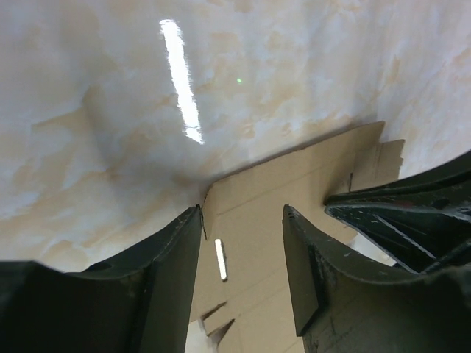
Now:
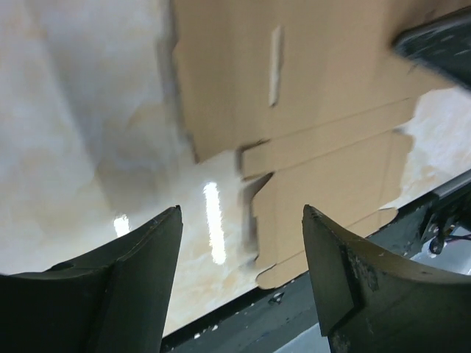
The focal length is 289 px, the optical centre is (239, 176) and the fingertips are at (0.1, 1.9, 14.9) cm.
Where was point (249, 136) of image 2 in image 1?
[208, 306]
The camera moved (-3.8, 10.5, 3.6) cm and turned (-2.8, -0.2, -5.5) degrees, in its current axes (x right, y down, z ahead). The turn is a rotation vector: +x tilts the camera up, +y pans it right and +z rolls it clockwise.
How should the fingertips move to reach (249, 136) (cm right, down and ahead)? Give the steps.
Same point in image 1: (208, 306)
Lens distortion: small
With the camera's turn undone = (208, 306) rotated by (2.8, 0.2, 5.5) degrees = (198, 286)
Disparity in y = 286 - 136 = 150 px
Pixels from centre = 286 - 176 = 110 px
Depth = (focal length * move down - pixels from centre * move ahead) / disparity = (289 * 10.5 - 110 * 3.6) / 150 = (3034.5 - 396) / 150 = 2638.5 / 150 = 17.6 cm
Right of the camera = (x - centre x) * depth / focal length = (249 - 239) * 17.6 / 289 = 0.6 cm
Down from the camera = (y - centre y) * depth / focal length = (136 - 176) * 17.6 / 289 = -2.4 cm
Offset = (right, down, depth) - fingertips = (0.6, -2.4, 17.6) - (0.1, 1.9, 14.9) = (0.5, -4.3, 2.7) cm
Between the fingers? no
